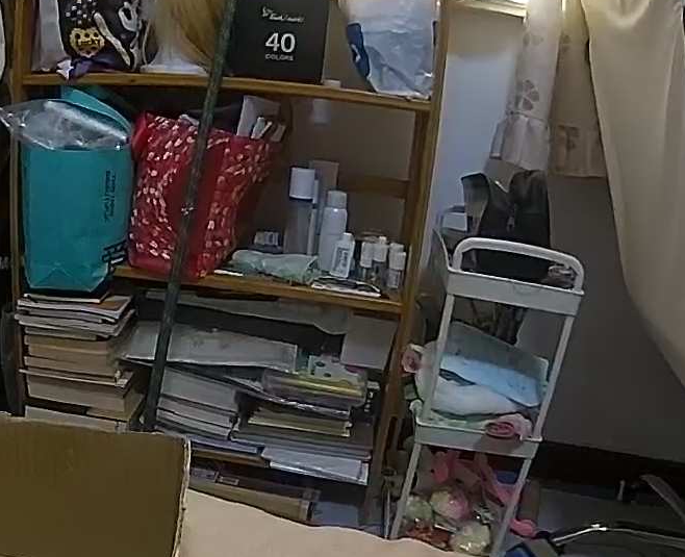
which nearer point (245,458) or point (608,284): point (245,458)
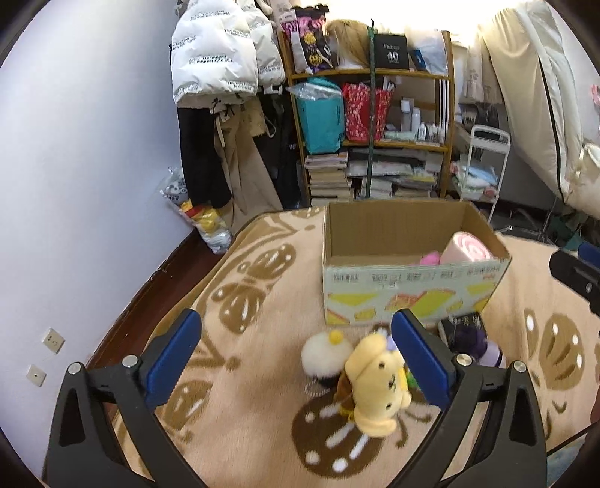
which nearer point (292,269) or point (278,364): point (278,364)
